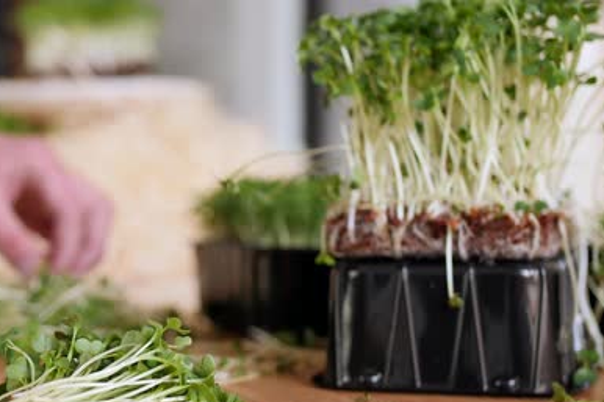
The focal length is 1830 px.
In the real scene, the spot at pixel (279, 262) and the black plastic container located at (449, 338) are separated by 18 cm, point to point.
Relative to the camera, the brown growing medium located at (434, 235) sits at a depth of 71 cm.
The z-distance from the camera to the spot at pixel (279, 262) is 88 cm.
The depth of the spot at pixel (534, 118) is 73 cm.
Measured point to point, the brown growing medium located at (434, 235) and the spot at pixel (551, 130) are 7 cm apart.
The distance between the lens and the black plastic container located at (449, 338) is 71 cm.
Along the camera's viewing axis, the spot at pixel (75, 382) is 62 cm out.
The distance separating the spot at pixel (75, 382) and the spot at pixel (534, 118) is roughly 23 cm.
